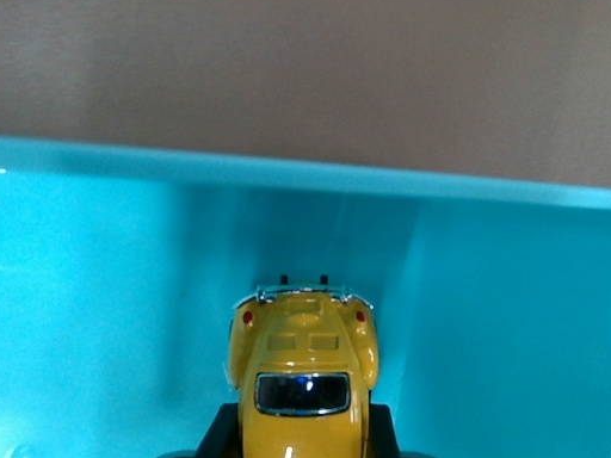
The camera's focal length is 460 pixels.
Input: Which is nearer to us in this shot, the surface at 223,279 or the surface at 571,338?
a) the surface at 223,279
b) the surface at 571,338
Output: b
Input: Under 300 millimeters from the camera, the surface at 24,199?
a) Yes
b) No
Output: a
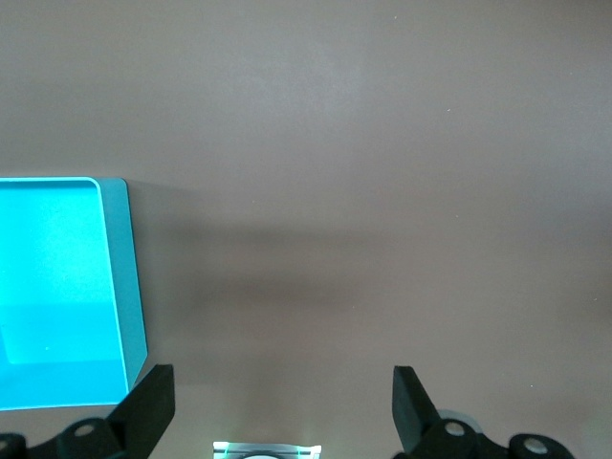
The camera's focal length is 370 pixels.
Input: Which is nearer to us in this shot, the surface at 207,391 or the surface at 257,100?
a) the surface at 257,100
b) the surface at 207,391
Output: a
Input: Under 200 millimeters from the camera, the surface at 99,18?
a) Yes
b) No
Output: b
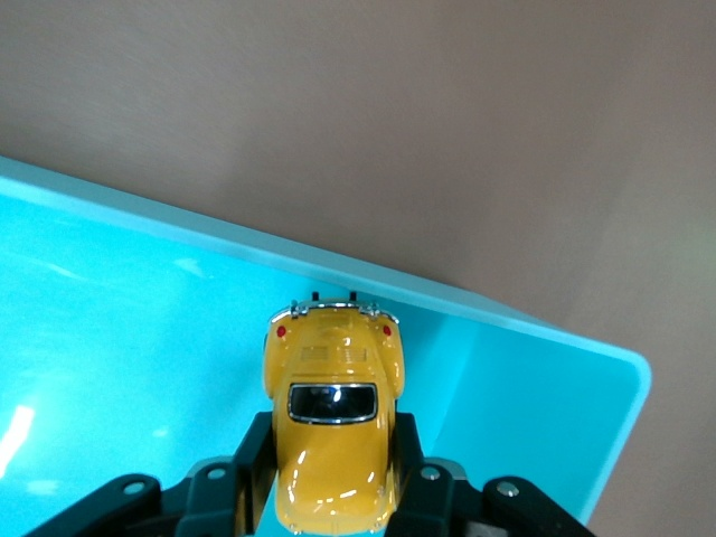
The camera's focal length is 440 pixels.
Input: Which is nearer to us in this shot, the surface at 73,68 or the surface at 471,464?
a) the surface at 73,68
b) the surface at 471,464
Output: a
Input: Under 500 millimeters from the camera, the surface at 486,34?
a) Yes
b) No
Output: a
